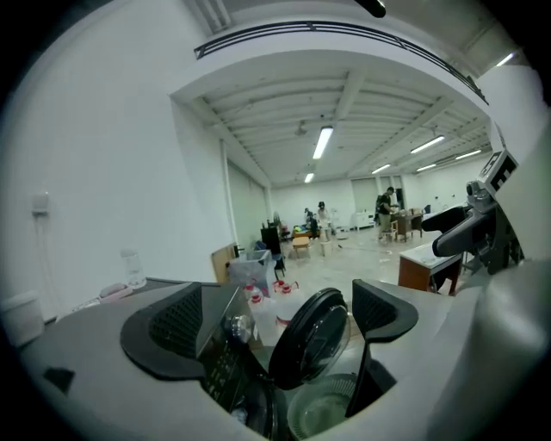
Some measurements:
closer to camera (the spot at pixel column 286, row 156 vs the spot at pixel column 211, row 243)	The spot at pixel column 211, row 243
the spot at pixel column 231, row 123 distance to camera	1.84 meters
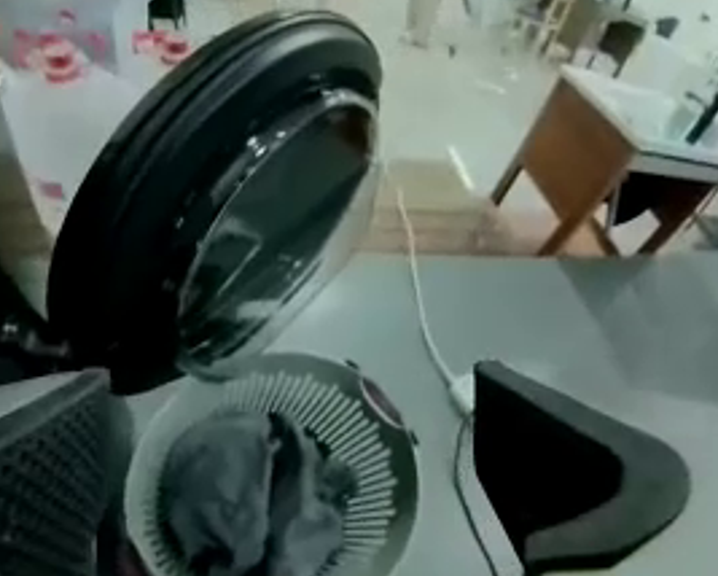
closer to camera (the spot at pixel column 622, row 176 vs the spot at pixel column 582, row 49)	The spot at pixel column 622, row 176
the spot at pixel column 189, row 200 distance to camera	0.25 meters
